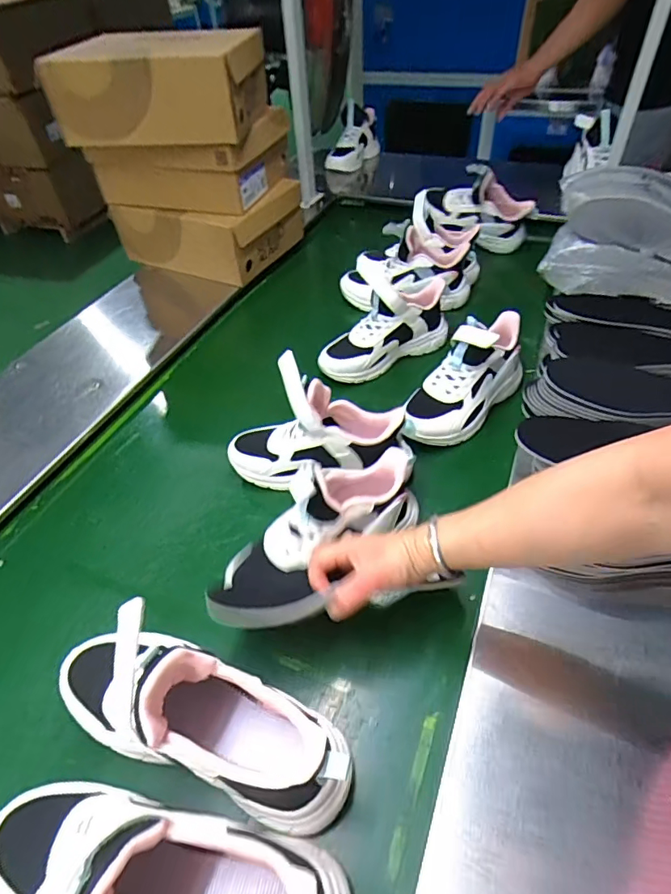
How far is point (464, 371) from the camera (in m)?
0.62
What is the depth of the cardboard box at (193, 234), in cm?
100.7
